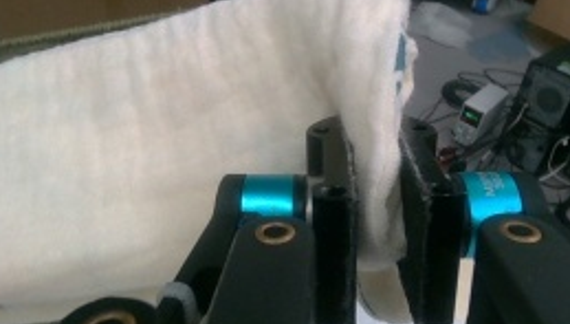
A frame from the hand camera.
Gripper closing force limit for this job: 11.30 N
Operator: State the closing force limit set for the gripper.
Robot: 11.30 N
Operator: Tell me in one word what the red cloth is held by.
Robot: Gripper (though the cloth is off-white, not red).
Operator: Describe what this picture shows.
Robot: A black gripper with shiny blue parts is pinching a cream-coloured cloth, with cables and electronic equipment on the floor in the background.
Operator: Camera distance of the surface at (568,206)?
Robot: 1.44 m
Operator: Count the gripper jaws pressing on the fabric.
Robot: There are two gripper jaws.
Operator: Okay, how far behind the towel at (104,197) does the surface at (25,7) sit?
Robot: 1.42 m
